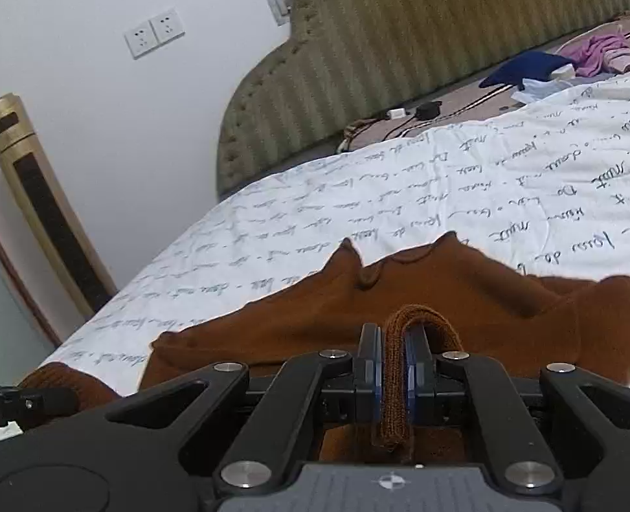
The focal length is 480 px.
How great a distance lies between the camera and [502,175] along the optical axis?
0.587 meters

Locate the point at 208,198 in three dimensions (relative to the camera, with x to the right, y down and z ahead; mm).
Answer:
(-336, -174, 1467)

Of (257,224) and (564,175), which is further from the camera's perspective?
(257,224)

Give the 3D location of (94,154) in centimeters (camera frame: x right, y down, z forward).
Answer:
(-68.3, -29.3, 133.8)

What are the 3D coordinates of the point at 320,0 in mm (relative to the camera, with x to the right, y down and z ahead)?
(-4, -778, 1330)

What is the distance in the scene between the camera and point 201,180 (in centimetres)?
145.0

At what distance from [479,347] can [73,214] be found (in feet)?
3.911

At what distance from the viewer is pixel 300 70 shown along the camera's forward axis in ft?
4.539

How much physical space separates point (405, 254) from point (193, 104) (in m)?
1.095

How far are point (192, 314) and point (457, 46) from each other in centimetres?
133.8

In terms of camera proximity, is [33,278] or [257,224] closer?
[257,224]

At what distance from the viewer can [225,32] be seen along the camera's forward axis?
1343mm

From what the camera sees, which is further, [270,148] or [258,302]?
[270,148]

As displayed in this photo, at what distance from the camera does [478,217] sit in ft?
1.703

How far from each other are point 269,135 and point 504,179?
964 mm

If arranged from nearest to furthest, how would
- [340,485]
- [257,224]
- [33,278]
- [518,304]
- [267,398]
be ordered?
[340,485], [267,398], [518,304], [257,224], [33,278]

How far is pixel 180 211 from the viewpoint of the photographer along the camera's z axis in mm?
1458

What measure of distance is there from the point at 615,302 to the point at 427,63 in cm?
138.6

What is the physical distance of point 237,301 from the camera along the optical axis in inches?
23.04

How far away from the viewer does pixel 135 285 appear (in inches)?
33.67

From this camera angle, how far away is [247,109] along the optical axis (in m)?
1.385

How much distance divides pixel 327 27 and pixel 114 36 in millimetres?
665

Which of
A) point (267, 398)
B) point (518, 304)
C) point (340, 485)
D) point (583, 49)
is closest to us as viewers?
point (340, 485)
